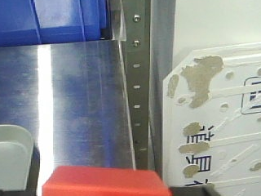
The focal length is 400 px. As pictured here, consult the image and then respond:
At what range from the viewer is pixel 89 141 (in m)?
0.436

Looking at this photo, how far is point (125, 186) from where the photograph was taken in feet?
0.312

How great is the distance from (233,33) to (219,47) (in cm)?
4.0

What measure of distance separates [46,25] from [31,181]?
0.315 metres

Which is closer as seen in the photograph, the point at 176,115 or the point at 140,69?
the point at 140,69

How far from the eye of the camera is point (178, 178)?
1025mm

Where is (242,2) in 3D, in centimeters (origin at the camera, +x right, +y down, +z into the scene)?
(21.5, -18.4, 80.9)

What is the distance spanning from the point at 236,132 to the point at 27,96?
1.979 feet

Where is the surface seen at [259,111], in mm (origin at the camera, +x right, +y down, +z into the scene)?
(293, 31, 945)

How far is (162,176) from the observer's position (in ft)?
3.355

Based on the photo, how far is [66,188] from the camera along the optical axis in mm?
93

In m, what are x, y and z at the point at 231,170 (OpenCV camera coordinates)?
(0.254, 0.182, 1.034)

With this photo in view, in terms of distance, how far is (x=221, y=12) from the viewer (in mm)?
820

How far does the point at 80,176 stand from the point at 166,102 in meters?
0.802

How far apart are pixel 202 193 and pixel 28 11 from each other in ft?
1.806

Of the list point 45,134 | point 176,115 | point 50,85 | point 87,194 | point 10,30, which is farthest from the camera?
point 176,115

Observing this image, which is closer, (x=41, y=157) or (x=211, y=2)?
(x=41, y=157)

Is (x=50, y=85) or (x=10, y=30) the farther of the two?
(x=10, y=30)

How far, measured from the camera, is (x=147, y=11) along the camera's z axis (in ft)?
2.506

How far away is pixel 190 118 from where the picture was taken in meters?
0.929

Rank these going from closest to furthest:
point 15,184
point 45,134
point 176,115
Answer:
point 15,184 → point 45,134 → point 176,115

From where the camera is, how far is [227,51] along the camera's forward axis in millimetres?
853

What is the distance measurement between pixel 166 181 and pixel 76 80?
0.575m
